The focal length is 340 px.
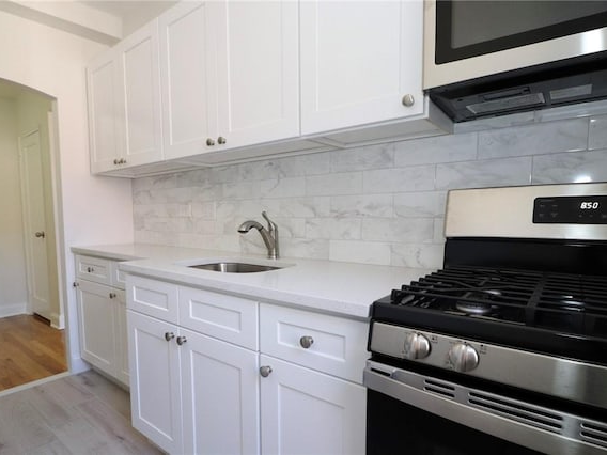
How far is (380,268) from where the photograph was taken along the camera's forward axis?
54.6 inches

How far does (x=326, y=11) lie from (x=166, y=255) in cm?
143

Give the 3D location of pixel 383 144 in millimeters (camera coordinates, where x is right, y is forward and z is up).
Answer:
(337, 1459, 352)

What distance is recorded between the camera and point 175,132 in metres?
1.84

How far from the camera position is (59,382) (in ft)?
7.63

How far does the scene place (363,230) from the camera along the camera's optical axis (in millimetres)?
1521

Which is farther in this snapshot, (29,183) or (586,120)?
(29,183)

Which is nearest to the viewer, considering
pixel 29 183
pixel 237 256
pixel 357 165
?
pixel 357 165

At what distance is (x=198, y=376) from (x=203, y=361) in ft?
0.25

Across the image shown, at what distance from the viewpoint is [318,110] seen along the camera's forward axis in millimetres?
1265

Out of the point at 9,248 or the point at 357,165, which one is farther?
the point at 9,248

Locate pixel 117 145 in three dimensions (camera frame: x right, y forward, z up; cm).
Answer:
(-126, 226, 55)

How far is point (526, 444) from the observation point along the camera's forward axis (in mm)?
600

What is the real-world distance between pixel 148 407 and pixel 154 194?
1577 millimetres

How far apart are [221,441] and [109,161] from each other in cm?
196

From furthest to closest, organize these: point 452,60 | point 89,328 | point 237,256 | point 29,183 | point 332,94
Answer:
point 29,183 → point 89,328 → point 237,256 → point 332,94 → point 452,60

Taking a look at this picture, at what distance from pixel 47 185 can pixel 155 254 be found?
235cm

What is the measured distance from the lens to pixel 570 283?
0.91 metres

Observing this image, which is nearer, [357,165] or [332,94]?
[332,94]

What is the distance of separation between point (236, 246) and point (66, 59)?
1884 millimetres

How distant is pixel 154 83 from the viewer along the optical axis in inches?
76.2

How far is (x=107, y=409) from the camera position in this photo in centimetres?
200

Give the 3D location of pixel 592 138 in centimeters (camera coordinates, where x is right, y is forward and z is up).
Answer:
(88, 106, 27)
